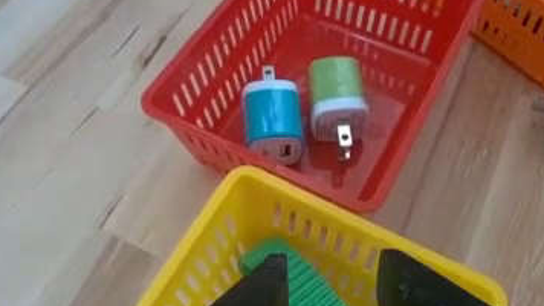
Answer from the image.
Q1. What left/right and up/down correction puts the yellow basket near (200, 276) dead ahead of the jaws? (Unit: cm) Reply in plain English.
A1. The planar move that aligns the end effector with the yellow basket near (200, 276) is 4.7 cm left and 4.4 cm down.

Q2. Given the gripper's current pointing direction, how far ahead of the fingertips is the yellow basket near (200, 276)? (Unit: cm) Reply in plain English.
A2. The fingertips would draw level with the yellow basket near (200, 276) after a forward move of 7.7 cm.

